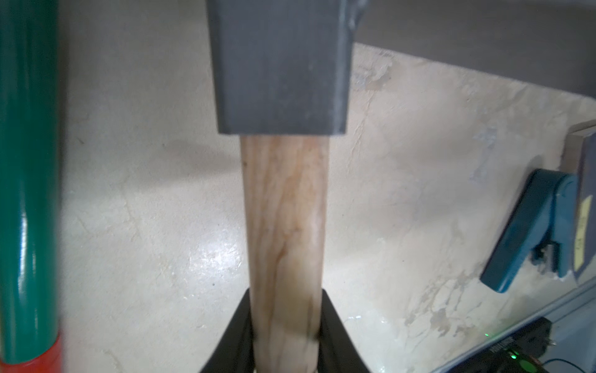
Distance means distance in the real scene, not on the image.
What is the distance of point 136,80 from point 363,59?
6.09 inches

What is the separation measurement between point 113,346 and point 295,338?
177 millimetres

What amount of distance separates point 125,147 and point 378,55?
0.618ft

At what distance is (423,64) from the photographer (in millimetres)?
173

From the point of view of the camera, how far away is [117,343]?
0.514ft

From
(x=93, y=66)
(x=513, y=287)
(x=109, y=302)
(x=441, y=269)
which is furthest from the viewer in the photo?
(x=513, y=287)

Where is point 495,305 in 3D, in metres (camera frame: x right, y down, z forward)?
(0.285, 0.160, 0.286)

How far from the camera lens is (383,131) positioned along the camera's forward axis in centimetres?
17.7

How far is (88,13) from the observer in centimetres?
11.1

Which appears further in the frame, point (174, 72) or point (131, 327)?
point (131, 327)

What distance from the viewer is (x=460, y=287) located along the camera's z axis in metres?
0.254

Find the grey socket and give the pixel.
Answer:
(281, 65)

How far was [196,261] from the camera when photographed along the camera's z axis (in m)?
0.159

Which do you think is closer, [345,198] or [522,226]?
[345,198]

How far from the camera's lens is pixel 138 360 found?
164 mm

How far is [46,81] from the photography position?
102 mm

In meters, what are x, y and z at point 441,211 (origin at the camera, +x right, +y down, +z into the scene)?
(0.159, 0.029, 0.216)
